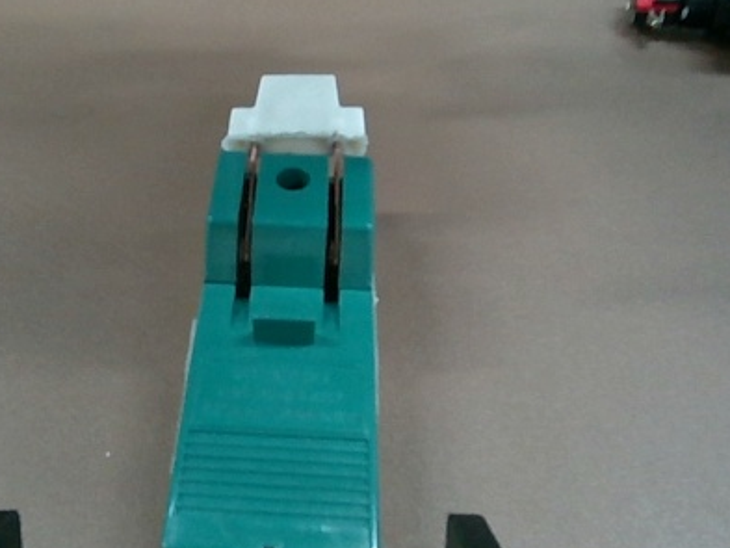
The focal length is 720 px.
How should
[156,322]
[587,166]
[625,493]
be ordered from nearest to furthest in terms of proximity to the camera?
1. [625,493]
2. [156,322]
3. [587,166]

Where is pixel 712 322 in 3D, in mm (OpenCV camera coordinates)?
(102, 14, 225)

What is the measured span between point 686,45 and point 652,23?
0.017 m

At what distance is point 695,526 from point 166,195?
181 millimetres

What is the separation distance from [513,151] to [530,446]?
0.122 meters

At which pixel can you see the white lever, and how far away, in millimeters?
[299,116], 195 millimeters

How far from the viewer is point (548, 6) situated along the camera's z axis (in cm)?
34.6

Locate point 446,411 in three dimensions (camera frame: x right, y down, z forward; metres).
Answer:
(0.021, 0.037, 0.195)

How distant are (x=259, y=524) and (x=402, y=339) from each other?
0.084 metres

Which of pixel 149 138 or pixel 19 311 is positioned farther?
pixel 149 138

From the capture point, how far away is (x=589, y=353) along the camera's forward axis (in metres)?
0.213

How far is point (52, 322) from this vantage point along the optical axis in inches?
7.94

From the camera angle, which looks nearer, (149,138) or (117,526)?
(117,526)

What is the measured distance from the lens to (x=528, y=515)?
0.178m

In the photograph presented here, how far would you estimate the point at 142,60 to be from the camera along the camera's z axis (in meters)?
0.295

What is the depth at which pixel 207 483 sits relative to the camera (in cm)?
14.2

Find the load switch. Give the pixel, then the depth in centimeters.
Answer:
(277,387), 15.8 centimeters

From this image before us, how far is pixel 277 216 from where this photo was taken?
0.169 metres

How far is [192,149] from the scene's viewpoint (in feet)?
0.848
